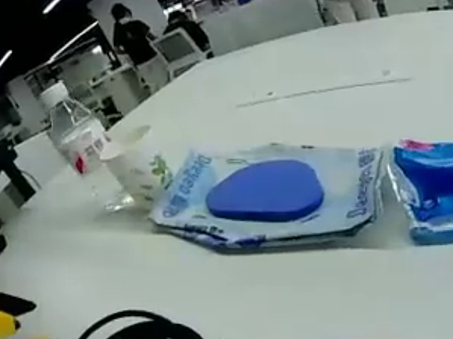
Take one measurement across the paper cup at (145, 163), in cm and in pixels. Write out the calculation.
Real span ≈ 5.7 cm
Edge pixels: (115, 178), (163, 155)
Apparent span = √((163 - 115)² + (178 - 155)²) = 53 px
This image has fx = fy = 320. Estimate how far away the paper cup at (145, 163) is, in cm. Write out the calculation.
Distance = focal length × real span / apparent span = 320 × 5.7 / 53 = 34.4 cm
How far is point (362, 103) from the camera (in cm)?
34.0
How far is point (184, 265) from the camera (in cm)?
26.3
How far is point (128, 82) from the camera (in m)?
3.885
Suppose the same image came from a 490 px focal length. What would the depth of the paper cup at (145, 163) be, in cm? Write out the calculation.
Distance = focal length × real span / apparent span = 490 × 5.7 / 53 = 52.7 cm
